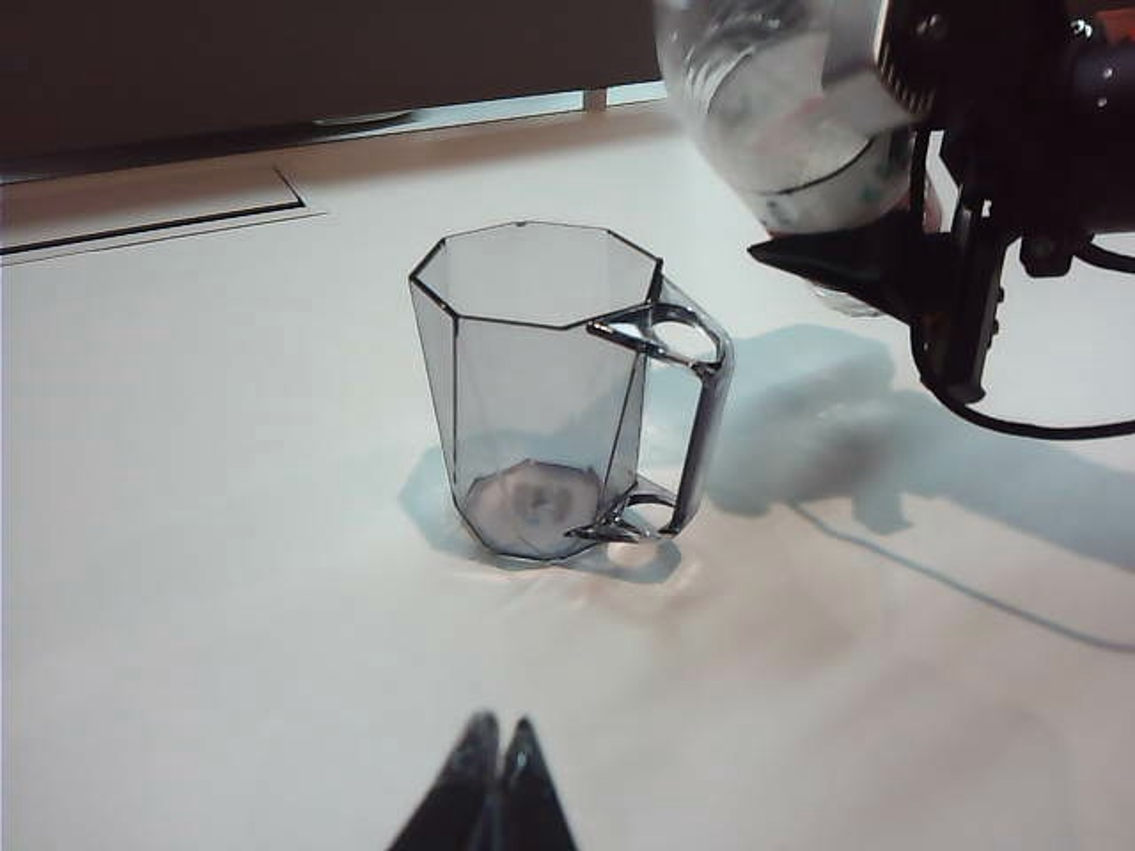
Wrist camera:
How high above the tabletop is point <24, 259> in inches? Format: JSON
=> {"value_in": 0.0}
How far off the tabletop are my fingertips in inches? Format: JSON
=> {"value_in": 5.1}
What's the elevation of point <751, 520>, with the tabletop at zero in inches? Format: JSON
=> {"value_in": 0.0}
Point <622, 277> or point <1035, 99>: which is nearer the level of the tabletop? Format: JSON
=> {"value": "point <622, 277>"}
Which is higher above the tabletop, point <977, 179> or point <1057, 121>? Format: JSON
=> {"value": "point <1057, 121>"}
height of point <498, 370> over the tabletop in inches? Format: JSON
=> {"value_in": 3.3}
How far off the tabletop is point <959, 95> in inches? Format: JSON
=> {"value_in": 6.2}
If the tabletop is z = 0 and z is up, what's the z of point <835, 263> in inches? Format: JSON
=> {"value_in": 3.6}
